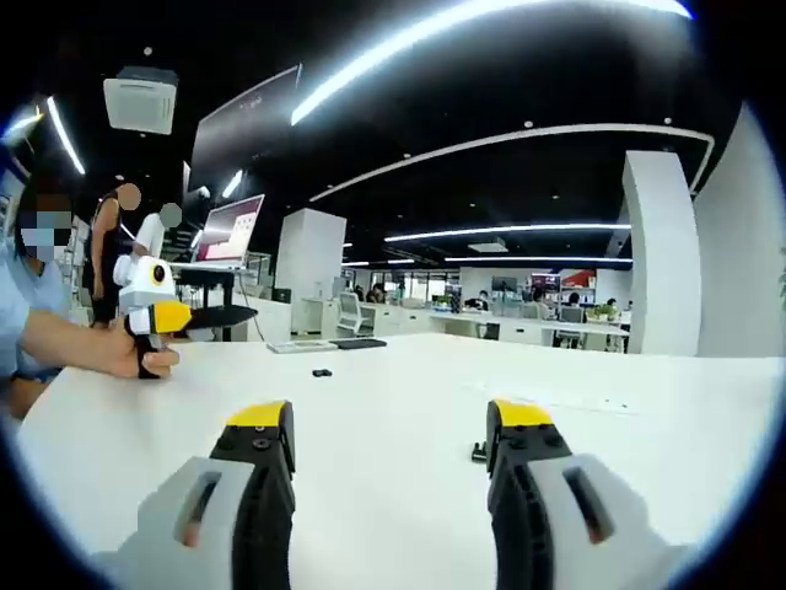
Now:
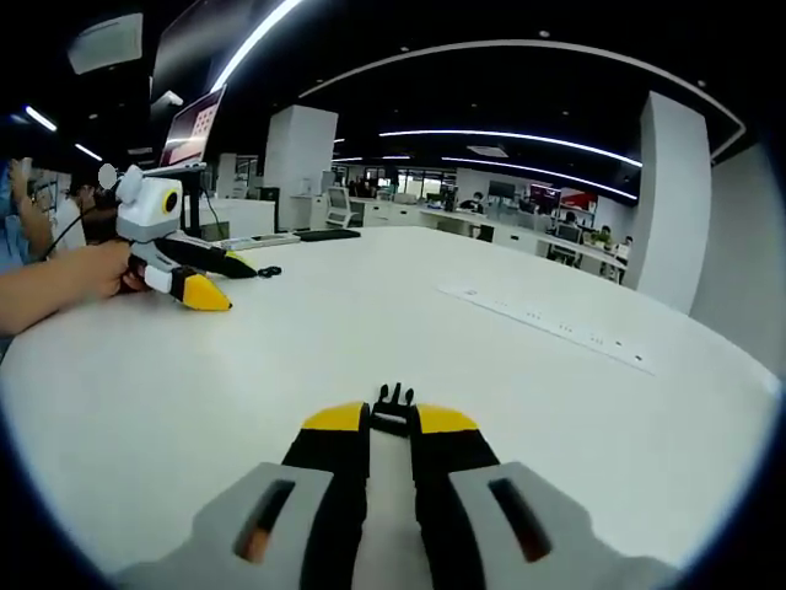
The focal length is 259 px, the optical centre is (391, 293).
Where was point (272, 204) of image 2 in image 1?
[288, 306]
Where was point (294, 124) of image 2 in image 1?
[305, 227]
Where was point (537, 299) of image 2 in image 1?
[539, 382]
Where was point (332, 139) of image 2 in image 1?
[341, 243]
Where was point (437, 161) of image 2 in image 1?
[441, 263]
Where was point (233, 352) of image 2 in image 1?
[328, 429]
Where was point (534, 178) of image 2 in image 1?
[534, 267]
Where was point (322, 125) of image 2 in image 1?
[332, 229]
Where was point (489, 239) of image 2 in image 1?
[495, 336]
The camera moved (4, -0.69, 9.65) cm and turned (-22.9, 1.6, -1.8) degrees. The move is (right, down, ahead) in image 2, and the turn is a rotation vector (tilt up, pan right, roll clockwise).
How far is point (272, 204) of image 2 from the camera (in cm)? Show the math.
In image 1: (288, 306)
Lens distortion: too large to triangulate
Depth ≈ 173.1 cm
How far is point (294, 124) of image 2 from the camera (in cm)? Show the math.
In image 1: (305, 227)
Lens distortion: too large to triangulate
Depth ≈ 369.9 cm
